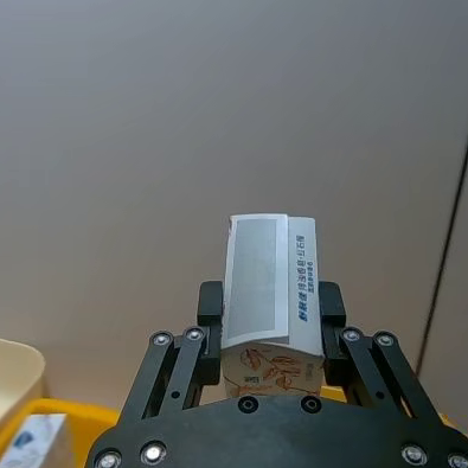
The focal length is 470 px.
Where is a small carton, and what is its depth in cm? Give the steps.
Pixel: (271, 353)
Opposite edges: (224, 305), (318, 305)
Size in pixels = 318 - 224 = 94 px
True size: about 3.2 cm
Distance = focal length * true size / size in pixels = 470 * 3.2 / 94 = 16.0 cm
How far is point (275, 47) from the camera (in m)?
0.39
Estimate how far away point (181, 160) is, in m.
0.44
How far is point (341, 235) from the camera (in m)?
0.43
